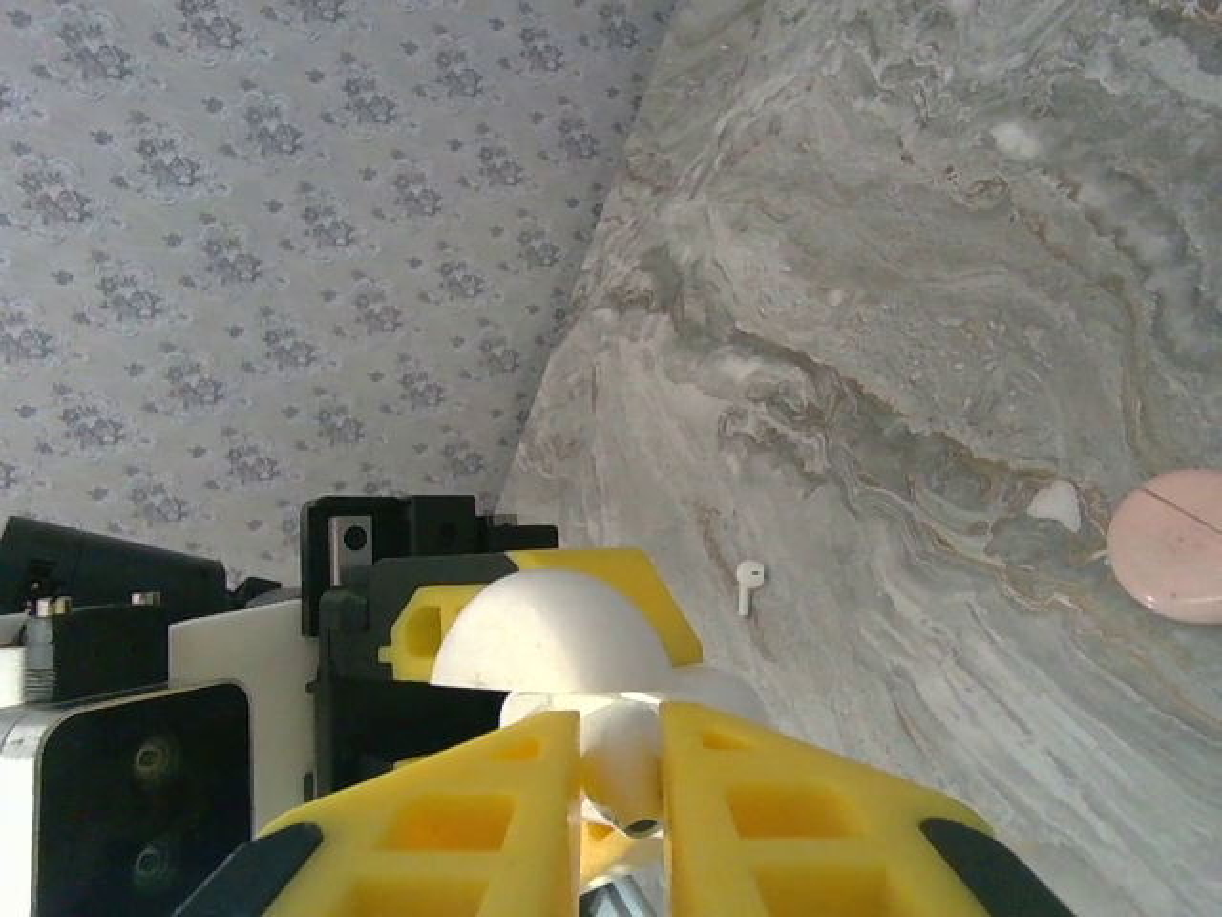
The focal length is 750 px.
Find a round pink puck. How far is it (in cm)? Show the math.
Pixel: (1169, 547)
Edge pixels: (1163, 474), (1163, 616)
Apparent size = 616 - 474 = 142 px
Physical size ≈ 4.6 cm
Distance = focal length · physical size / apparent size = 750 · 4.6 / 142 = 24.3 cm
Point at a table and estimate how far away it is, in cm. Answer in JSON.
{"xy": [917, 287], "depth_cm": 37.8}
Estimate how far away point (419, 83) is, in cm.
67.5
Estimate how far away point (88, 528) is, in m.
0.655
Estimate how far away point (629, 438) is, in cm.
57.7
